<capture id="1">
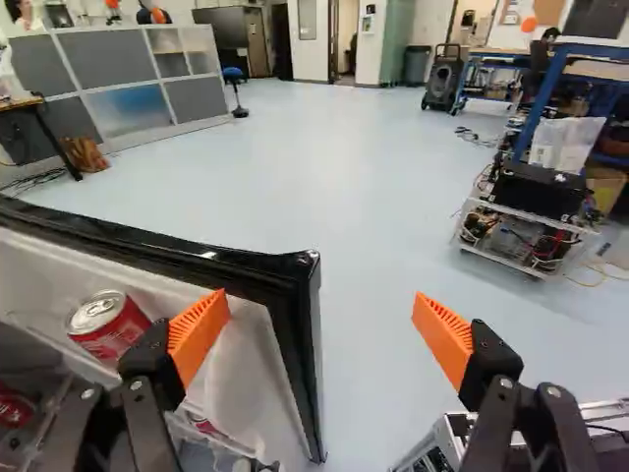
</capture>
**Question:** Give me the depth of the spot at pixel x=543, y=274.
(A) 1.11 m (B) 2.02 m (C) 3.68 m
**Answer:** (A) 1.11 m

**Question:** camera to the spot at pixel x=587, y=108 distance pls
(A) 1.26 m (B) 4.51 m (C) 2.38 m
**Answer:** (C) 2.38 m

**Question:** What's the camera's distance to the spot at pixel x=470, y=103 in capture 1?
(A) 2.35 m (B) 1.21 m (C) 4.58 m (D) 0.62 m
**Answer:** (C) 4.58 m

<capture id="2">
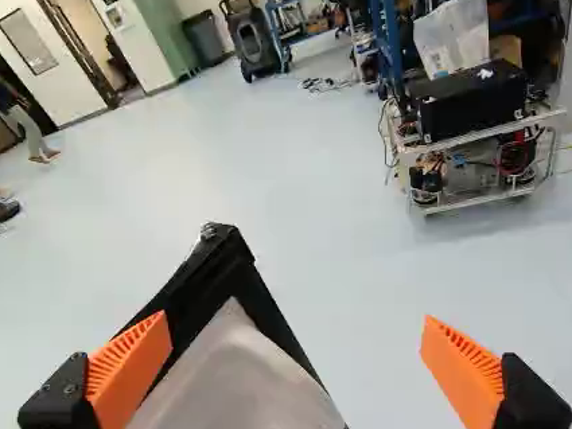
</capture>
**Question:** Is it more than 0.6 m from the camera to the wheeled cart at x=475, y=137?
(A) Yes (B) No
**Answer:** (A) Yes

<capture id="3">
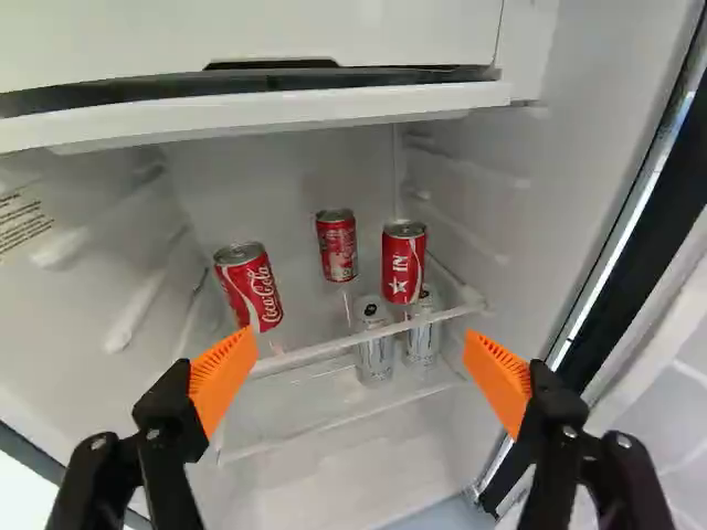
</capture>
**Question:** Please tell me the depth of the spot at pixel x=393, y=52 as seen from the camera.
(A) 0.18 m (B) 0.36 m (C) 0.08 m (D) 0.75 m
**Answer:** (A) 0.18 m

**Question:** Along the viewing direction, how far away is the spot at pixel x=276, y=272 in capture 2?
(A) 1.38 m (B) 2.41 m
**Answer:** (A) 1.38 m

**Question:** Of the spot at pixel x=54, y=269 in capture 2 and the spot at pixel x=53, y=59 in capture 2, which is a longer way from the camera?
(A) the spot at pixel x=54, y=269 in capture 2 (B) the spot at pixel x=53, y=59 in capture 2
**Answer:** (B) the spot at pixel x=53, y=59 in capture 2

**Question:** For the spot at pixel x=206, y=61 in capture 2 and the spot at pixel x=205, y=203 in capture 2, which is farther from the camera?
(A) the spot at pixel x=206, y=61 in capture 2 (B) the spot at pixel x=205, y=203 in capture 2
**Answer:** (A) the spot at pixel x=206, y=61 in capture 2

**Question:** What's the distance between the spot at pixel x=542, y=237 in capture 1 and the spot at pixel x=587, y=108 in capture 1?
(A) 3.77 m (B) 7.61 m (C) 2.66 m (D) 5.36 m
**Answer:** (C) 2.66 m

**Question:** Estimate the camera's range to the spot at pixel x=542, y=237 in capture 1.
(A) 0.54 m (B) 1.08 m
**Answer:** (B) 1.08 m

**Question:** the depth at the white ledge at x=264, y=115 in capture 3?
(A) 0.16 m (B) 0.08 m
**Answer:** (A) 0.16 m

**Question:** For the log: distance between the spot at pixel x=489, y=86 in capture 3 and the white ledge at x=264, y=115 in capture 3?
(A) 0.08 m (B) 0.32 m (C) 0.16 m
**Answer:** (C) 0.16 m

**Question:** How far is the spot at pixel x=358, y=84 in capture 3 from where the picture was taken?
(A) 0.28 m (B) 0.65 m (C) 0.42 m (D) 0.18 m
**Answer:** (D) 0.18 m

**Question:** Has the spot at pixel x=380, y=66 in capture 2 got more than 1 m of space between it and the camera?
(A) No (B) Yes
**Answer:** (B) Yes

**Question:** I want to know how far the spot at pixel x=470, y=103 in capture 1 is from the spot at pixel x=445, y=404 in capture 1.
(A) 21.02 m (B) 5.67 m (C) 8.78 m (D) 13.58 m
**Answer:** (B) 5.67 m

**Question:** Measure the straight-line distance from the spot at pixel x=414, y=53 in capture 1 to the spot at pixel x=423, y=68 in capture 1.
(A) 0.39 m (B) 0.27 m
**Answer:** (A) 0.39 m

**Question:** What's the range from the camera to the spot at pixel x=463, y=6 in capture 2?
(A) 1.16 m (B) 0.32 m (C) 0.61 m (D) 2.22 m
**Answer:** (A) 1.16 m

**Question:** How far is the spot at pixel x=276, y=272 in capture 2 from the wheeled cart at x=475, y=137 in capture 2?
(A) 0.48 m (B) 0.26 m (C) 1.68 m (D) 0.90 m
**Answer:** (D) 0.90 m

